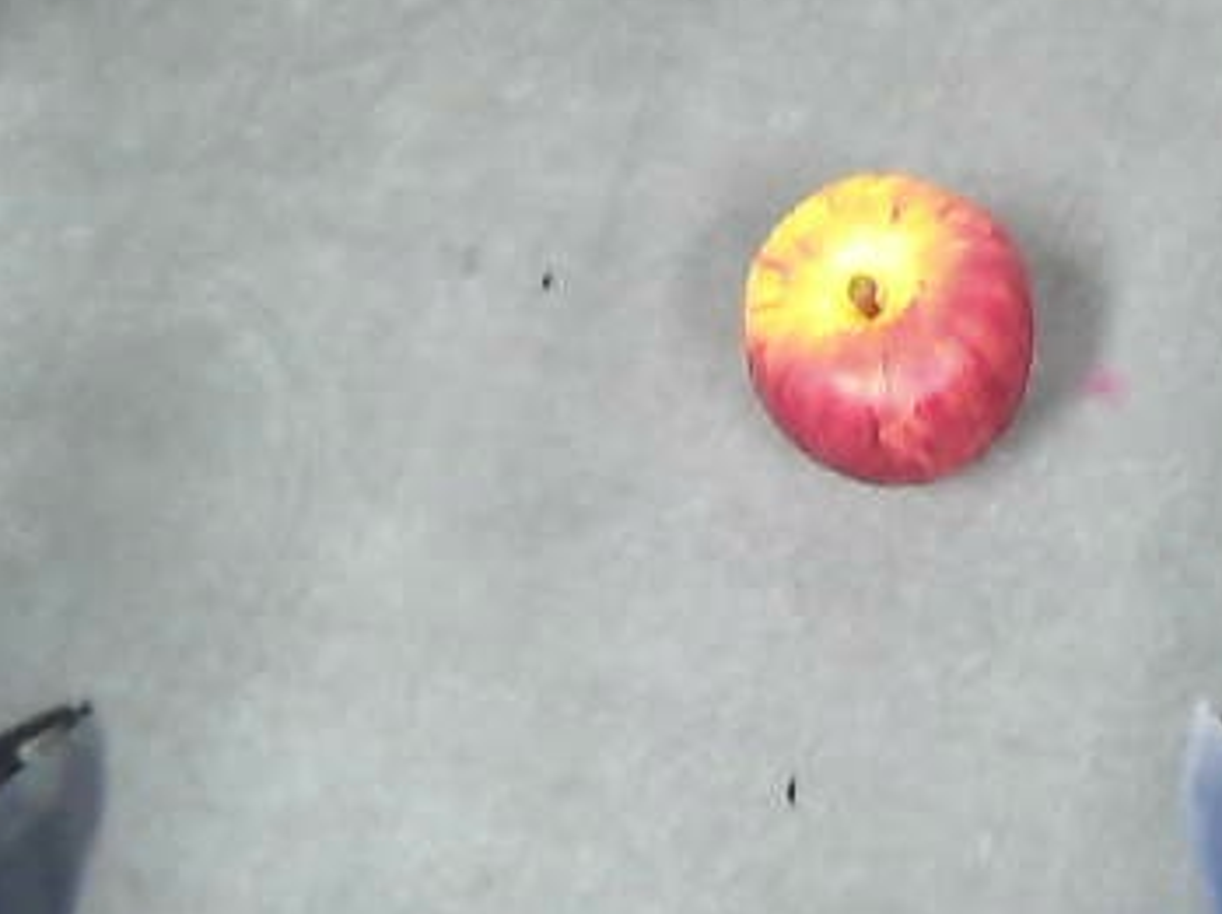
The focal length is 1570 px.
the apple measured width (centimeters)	6.5
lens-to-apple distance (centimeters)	36.2
